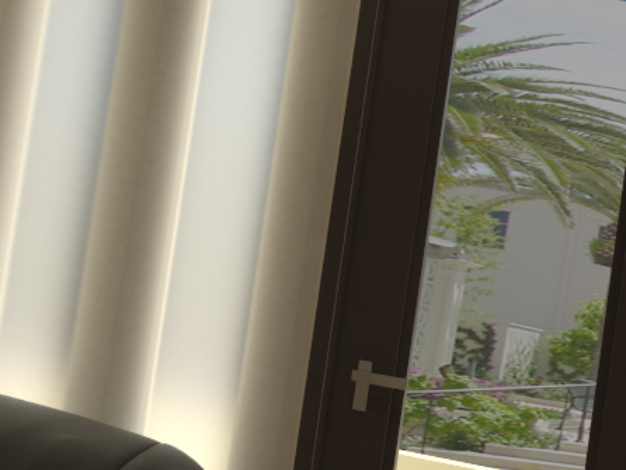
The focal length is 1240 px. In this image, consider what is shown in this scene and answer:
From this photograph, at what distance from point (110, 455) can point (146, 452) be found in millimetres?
90

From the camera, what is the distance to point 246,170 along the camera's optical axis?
11.1ft

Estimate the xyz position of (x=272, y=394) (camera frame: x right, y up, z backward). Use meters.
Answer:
(-0.10, -0.42, -3.32)

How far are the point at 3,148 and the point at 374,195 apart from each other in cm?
115

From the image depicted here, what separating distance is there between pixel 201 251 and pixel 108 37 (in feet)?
2.28

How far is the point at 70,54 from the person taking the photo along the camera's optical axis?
3630mm

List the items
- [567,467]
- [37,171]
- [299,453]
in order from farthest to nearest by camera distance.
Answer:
[37,171] → [299,453] → [567,467]

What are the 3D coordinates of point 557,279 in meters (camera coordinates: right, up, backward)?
(0.62, -0.11, -3.13)

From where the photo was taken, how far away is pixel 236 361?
11.0 feet

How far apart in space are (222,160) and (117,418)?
2.54 feet

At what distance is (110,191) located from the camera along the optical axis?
11.6 ft

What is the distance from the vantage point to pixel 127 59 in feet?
11.7

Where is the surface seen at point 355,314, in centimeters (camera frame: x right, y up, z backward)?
(11, -21, -329)

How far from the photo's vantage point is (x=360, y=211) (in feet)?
10.8

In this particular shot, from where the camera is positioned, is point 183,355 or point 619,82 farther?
point 183,355

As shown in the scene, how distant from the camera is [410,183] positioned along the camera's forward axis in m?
3.26

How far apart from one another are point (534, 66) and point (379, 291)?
71 centimetres

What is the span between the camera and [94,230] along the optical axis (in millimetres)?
3556

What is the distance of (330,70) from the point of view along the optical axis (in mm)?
3319

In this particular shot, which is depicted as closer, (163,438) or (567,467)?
(567,467)

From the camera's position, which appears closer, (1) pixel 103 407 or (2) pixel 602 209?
(2) pixel 602 209

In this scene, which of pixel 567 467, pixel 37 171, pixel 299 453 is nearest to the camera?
pixel 567 467

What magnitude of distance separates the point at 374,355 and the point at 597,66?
3.09ft
